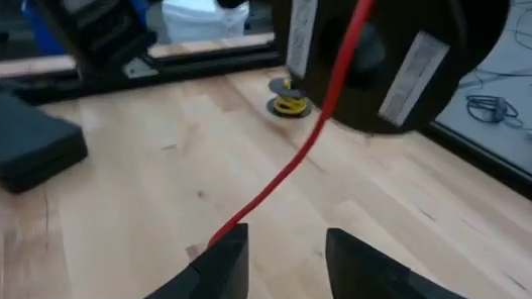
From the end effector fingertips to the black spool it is 0.078 meters.
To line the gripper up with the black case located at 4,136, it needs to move 0.270 meters left.
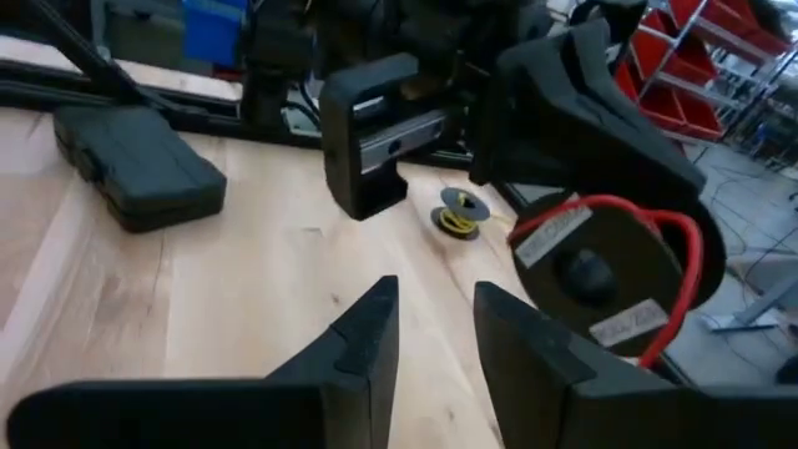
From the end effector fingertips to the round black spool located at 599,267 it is 0.077 meters.
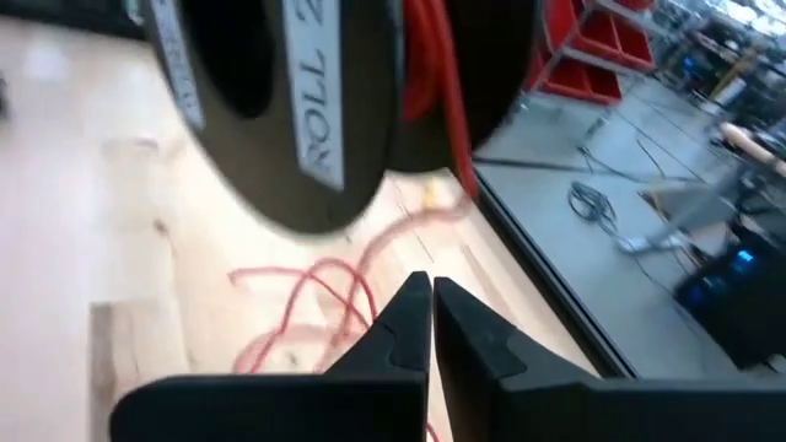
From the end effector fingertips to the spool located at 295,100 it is 0.069 meters.
